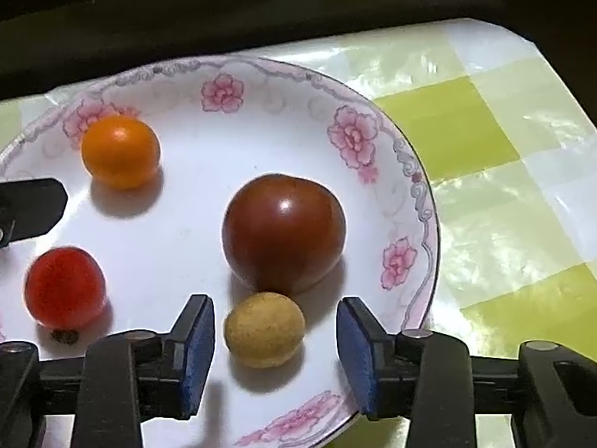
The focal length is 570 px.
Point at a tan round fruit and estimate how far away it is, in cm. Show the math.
Pixel: (263, 330)
Edges: (265, 292), (265, 369)
Size in pixels = 369 − 292 = 77 px
True size ≈ 2.4 cm
Distance = focal length × true size / size in pixels = 570 × 2.4 / 77 = 17.8 cm
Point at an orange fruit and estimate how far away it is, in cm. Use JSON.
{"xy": [121, 152], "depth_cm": 22.2}
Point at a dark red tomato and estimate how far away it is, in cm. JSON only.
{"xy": [284, 233], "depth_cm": 17.6}
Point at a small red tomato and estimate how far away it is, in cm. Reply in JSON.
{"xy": [64, 286], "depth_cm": 18.3}
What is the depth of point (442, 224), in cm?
21.7
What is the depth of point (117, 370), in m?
0.087
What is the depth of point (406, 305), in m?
0.164
